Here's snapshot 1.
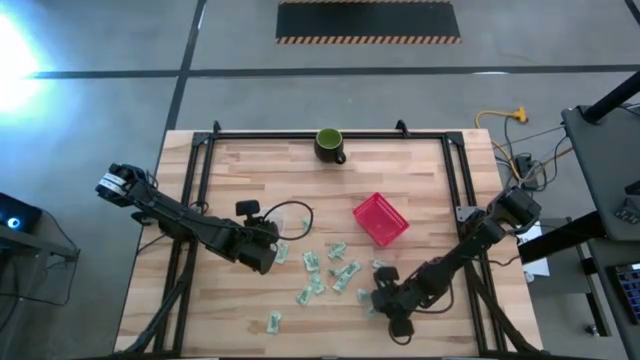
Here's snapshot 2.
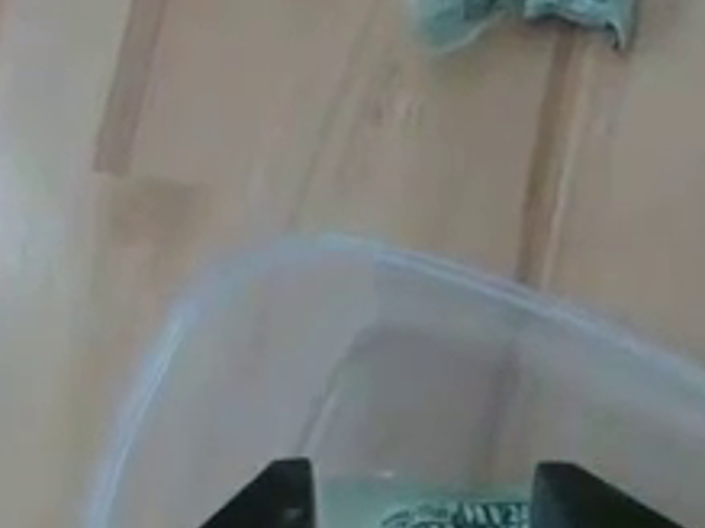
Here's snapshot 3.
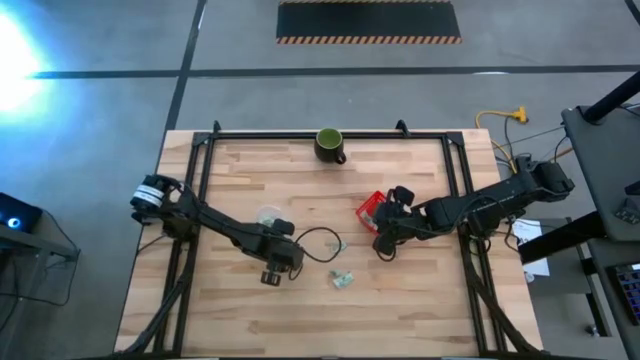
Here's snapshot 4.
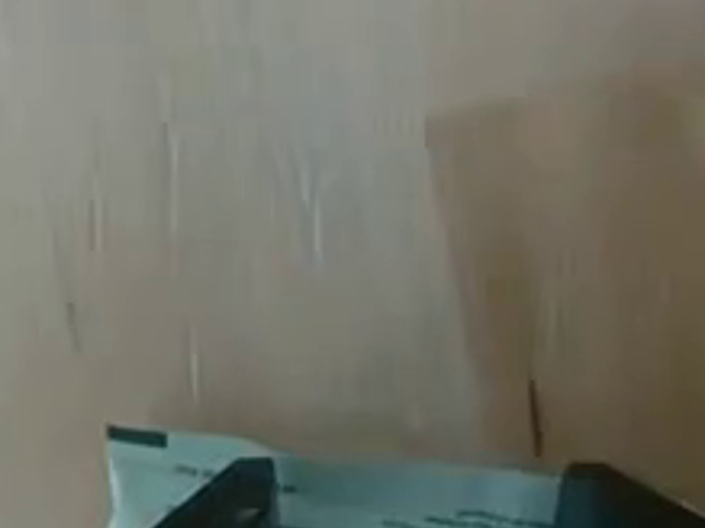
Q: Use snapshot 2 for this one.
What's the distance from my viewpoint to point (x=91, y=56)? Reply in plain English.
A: Point (x=91, y=56) appears at a camera distance of 27.6 cm.
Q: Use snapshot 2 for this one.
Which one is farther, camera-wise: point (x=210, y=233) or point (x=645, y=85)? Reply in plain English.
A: Comparing how far point (x=210, y=233) and point (x=645, y=85) are from the camera, the farther is point (x=210, y=233).
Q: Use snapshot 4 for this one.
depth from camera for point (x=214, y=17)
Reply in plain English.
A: From the lens, point (x=214, y=17) is about 10.1 cm away.
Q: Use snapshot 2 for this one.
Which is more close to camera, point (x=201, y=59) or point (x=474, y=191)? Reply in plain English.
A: Depth-wise, of point (x=201, y=59) and point (x=474, y=191), the nearer is point (x=474, y=191).
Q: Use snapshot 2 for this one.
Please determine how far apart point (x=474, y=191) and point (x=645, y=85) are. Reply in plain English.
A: The straight-line distance between point (x=474, y=191) and point (x=645, y=85) is 4.0 cm.
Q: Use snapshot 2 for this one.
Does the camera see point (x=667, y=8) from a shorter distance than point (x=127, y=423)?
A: yes
